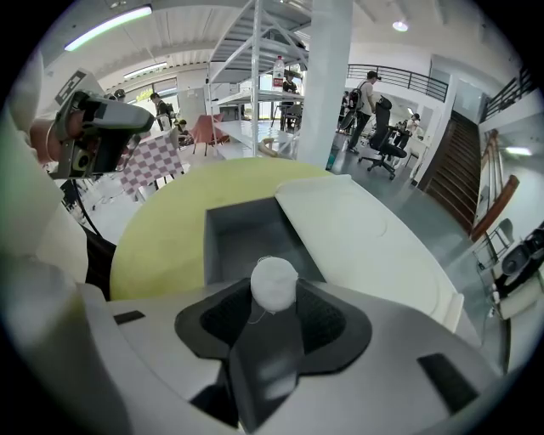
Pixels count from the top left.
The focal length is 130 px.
Q: Answer this for the image: the point at (318, 226) closer to the camera than the point at (165, 152)?
A: No
B: Yes
A: B
Q: Estimate how far from the lens the point at (196, 181) is.
A: 317 mm
B: 477 mm
A: A
Q: Tell me the distance between the point at (165, 152) and the point at (371, 155).
A: 6947 mm
B: 10095 mm
C: 3289 mm
D: 4780 mm
A: C
Q: What depth would a depth sensor at the camera report for the point at (196, 164)?
A: 2134 mm
B: 1161 mm
A: A
Q: From the camera, how far is the point at (305, 99)?
A: 832 mm
B: 450 mm
A: A
Q: The point at (371, 155) — depth?
A: 3901 mm
B: 2085 mm
C: 7299 mm
A: B
Q: Say whether the point at (181, 206) is located less than 360 mm from the camera that shot this.
A: Yes
B: No
A: A
